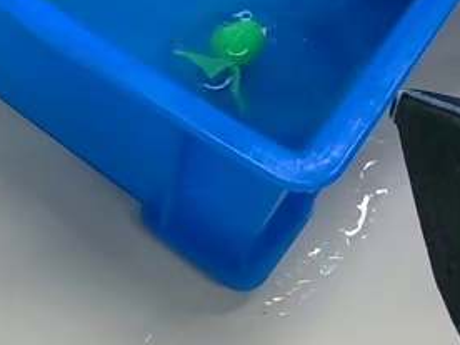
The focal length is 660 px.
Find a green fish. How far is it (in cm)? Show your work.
Position in the image: (237, 40)
Opposite edges: (211, 79), (260, 25)
Size in the image = sqrt((260 - 211)**2 + (79 - 25)**2) = 73 px
Physical size ~ 2.8 cm
Distance from the camera = focal length * physical size / size in the image = 660 * 2.8 / 73 = 25.3 cm
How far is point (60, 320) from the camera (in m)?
0.213
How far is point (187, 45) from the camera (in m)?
0.259
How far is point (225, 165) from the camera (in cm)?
17.3
